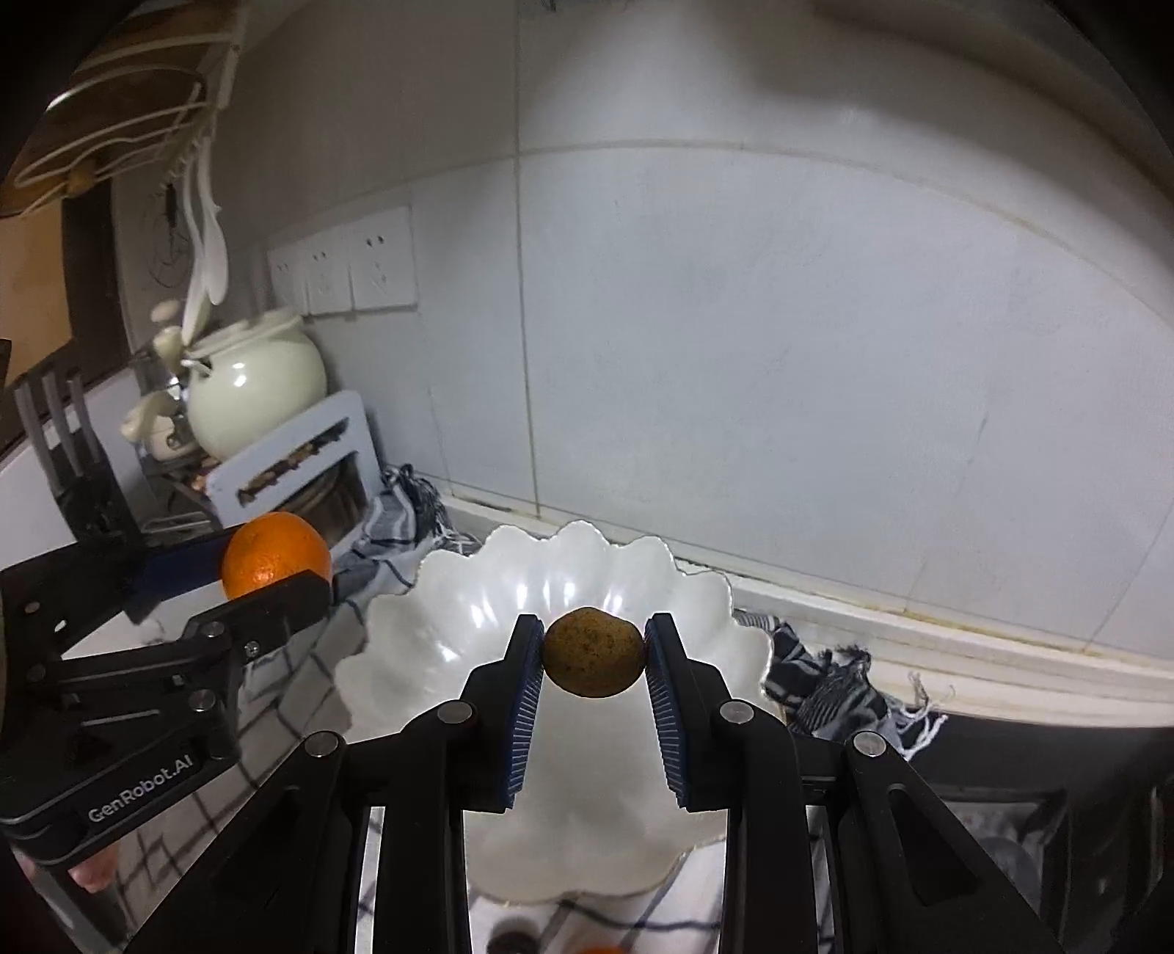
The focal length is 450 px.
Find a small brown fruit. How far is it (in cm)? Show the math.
Position in the image: (593, 654)
Endpoints: (545, 634), (639, 674)
Size in pixels = √((639 - 545)² + (674 - 634)²) = 102 px
Actual size ≈ 2.6 cm
Depth = focal length · actual size / size in pixels = 450 · 2.6 / 102 = 11.5 cm
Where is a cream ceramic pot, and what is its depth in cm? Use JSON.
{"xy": [258, 372], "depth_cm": 30.6}
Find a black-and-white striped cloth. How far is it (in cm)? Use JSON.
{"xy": [291, 700], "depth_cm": 28.3}
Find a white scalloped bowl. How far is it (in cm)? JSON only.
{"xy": [596, 823], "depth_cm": 22.6}
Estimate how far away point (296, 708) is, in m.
0.28
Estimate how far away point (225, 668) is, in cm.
7.7
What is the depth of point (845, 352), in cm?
23.4
